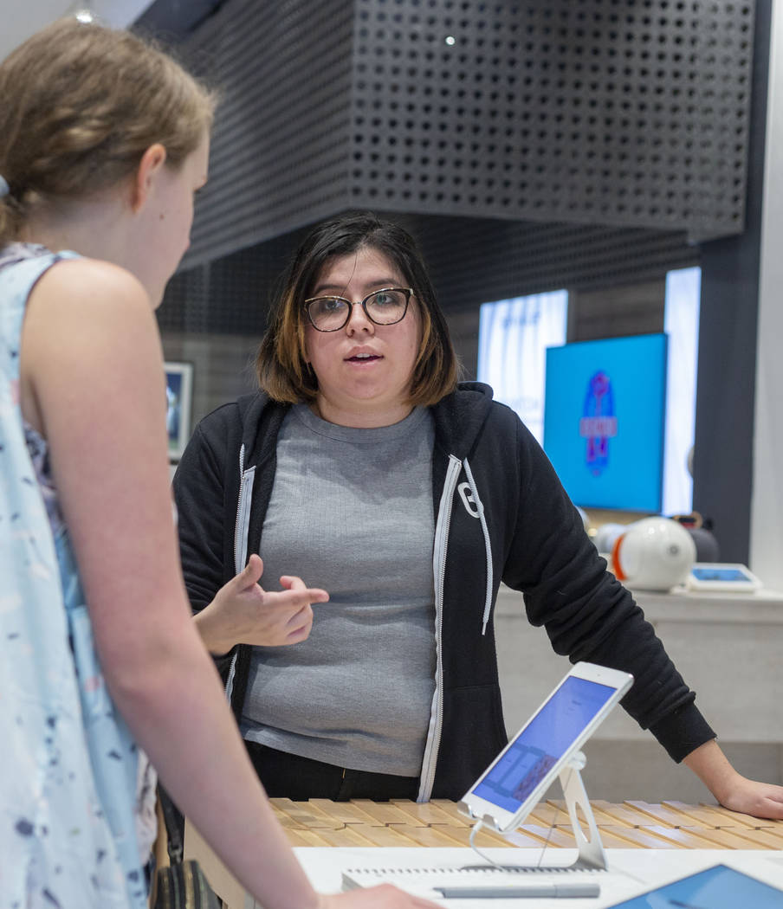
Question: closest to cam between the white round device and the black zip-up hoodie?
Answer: Depth-wise, of the white round device and the black zip-up hoodie, the nearer is the black zip-up hoodie.

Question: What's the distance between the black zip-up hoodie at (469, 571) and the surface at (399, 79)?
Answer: The estimated distance from the surface at (399, 79) to the black zip-up hoodie at (469, 571) is 2.32 m.

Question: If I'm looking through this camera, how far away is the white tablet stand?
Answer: As far as I can tell, the white tablet stand is 1.90 m from the camera.

